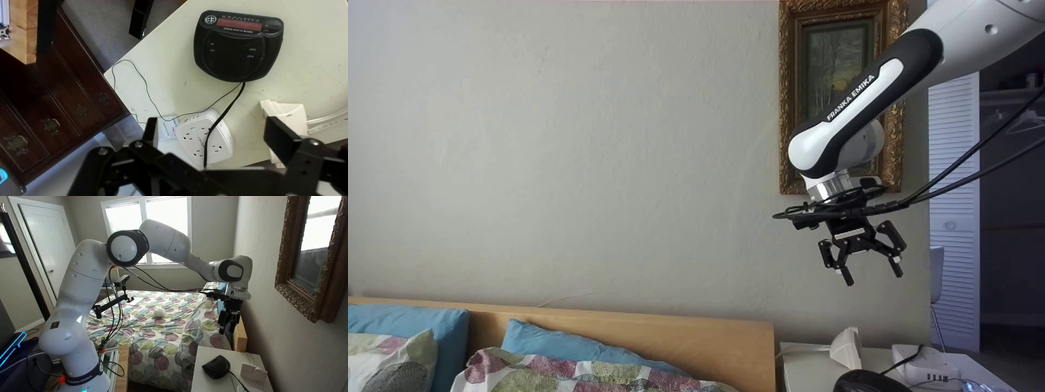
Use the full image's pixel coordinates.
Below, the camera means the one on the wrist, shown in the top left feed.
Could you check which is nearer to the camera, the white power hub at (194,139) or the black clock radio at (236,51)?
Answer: black clock radio
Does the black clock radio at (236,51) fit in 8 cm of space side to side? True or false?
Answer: false
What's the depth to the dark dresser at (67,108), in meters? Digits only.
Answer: 1.167
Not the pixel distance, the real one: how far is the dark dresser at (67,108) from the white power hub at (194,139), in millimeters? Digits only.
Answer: 1004
